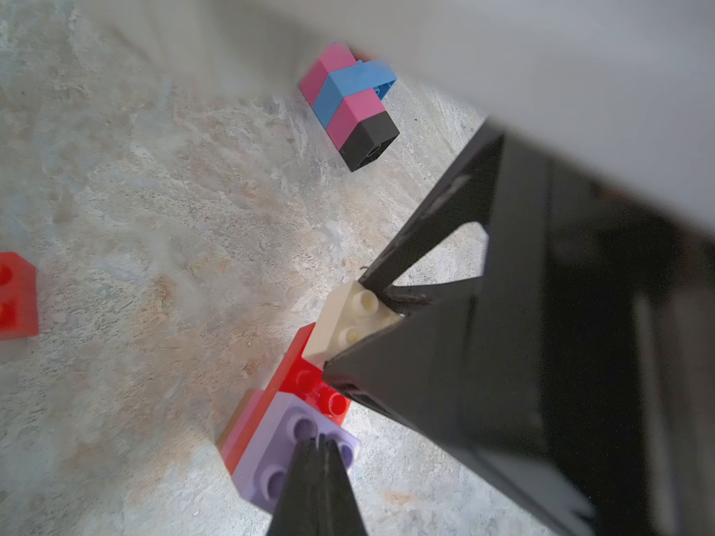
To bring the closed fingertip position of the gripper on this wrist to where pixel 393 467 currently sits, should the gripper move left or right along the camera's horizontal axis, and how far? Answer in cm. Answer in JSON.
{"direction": "right", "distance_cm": 3.3}

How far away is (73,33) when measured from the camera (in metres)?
0.149

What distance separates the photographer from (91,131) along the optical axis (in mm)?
142

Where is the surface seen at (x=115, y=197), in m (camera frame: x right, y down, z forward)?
(-0.124, -0.034, 0.139)

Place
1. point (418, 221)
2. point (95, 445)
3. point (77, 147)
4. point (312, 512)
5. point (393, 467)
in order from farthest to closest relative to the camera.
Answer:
1. point (393, 467)
2. point (77, 147)
3. point (95, 445)
4. point (418, 221)
5. point (312, 512)

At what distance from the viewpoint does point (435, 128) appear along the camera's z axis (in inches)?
11.68

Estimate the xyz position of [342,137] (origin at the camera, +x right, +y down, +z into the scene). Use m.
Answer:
(-0.013, -0.088, 0.221)

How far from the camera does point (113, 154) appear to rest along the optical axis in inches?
5.67

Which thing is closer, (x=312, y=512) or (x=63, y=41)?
(x=312, y=512)

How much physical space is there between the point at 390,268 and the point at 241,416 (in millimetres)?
95

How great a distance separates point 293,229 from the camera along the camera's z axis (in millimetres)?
189

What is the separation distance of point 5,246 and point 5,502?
0.316 ft

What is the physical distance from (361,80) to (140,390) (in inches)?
8.92

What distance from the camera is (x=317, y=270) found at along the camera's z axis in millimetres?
190

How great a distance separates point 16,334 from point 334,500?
13.8 cm

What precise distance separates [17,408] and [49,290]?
0.046 meters

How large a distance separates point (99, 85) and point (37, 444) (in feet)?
0.547

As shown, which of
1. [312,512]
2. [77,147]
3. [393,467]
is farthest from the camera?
[393,467]

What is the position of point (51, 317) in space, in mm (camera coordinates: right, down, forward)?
(-134, 20, 114)

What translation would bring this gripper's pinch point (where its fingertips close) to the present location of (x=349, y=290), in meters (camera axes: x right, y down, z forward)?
(0.009, -0.047, 0.014)

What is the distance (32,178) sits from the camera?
0.123 m

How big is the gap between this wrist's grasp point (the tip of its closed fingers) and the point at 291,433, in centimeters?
1.1

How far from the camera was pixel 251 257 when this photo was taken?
16.9 cm

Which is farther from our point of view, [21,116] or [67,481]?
[21,116]

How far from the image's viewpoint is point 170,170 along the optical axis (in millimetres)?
158

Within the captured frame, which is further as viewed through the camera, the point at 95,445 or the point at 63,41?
the point at 63,41

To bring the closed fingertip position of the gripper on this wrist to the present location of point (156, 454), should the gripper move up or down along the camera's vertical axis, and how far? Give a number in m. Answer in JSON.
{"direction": "down", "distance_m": 0.025}
